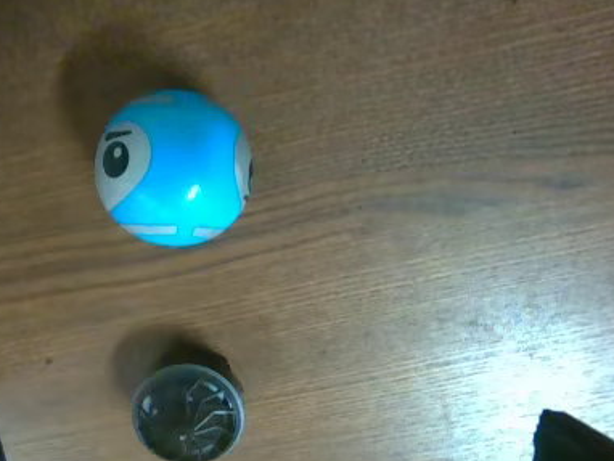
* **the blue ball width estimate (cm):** 6
